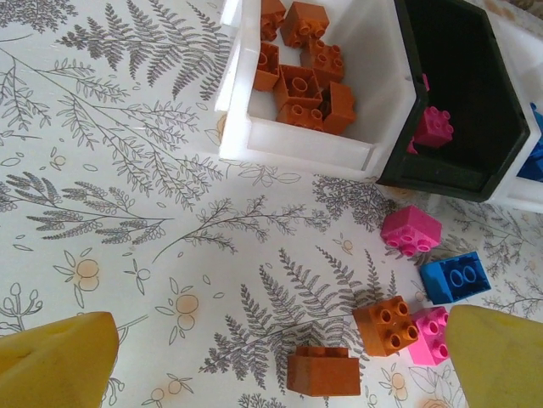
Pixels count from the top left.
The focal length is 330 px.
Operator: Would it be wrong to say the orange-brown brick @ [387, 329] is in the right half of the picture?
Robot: no
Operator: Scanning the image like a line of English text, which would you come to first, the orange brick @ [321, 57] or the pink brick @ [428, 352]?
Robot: the orange brick
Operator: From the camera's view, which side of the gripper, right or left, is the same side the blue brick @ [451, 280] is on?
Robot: right
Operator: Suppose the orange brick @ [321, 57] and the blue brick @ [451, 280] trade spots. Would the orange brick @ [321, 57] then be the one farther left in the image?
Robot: no
